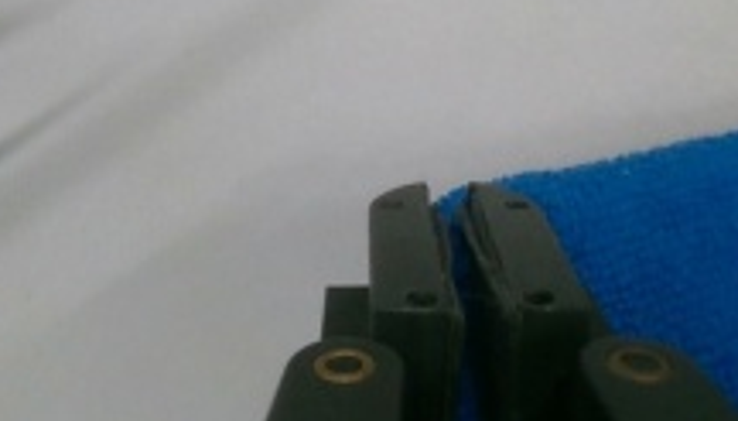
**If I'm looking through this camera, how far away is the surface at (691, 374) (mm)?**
Maybe 67 mm.

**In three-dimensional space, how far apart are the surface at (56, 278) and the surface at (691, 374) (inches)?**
About 4.1 in.

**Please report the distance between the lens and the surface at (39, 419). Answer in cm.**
The depth is 12.0 cm.

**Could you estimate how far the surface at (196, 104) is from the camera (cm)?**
Depth: 14.4 cm.

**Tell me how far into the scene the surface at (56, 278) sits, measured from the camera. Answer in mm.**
129 mm or so.

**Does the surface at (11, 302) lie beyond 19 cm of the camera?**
no

